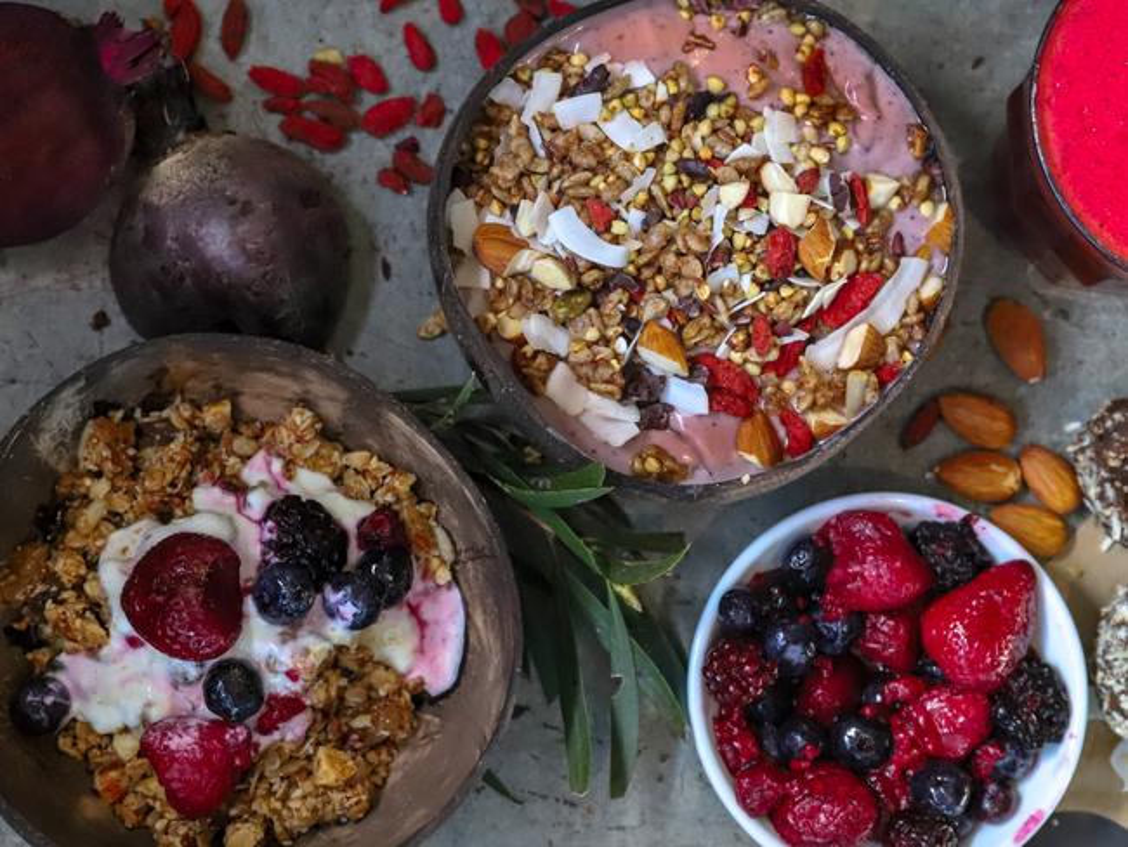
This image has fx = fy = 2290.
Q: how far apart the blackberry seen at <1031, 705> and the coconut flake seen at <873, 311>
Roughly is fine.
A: 11 centimeters
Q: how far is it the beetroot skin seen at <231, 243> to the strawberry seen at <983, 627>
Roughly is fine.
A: 22 centimeters
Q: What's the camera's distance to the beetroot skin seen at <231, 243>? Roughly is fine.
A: 60 centimeters
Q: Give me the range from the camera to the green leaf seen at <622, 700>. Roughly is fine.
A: 59 centimeters
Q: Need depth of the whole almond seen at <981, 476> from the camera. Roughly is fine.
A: 63 centimeters
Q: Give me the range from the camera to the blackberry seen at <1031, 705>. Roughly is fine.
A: 59 centimeters
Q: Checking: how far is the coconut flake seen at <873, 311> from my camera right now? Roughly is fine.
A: 58 centimeters
